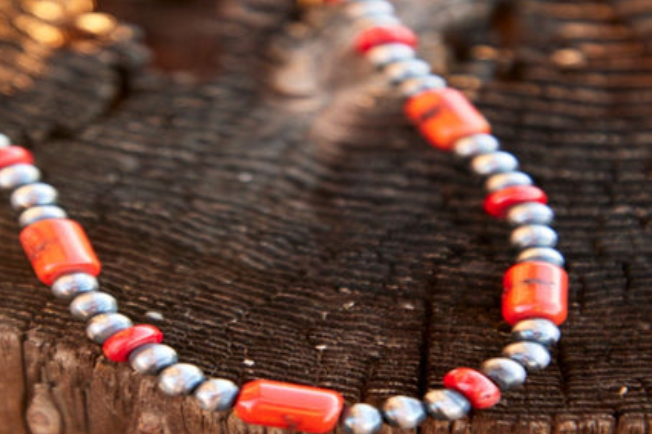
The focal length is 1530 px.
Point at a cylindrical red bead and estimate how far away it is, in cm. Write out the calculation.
Location: (289, 407)
Edges: (238, 401), (339, 411)
Size in pixels = sqrt((339 - 238)**2 + (411 - 401)**2) = 101 px
True size ~ 1.1 cm
Depth = focal length * true size / size in pixels = 1530 * 1.1 / 101 = 16.7 cm
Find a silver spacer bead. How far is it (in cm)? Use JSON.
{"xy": [533, 236], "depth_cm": 17.9}
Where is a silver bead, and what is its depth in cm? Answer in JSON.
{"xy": [447, 405], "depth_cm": 16.3}
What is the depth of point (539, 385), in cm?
16.8
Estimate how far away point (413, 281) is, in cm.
17.9
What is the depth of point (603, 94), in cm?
19.8
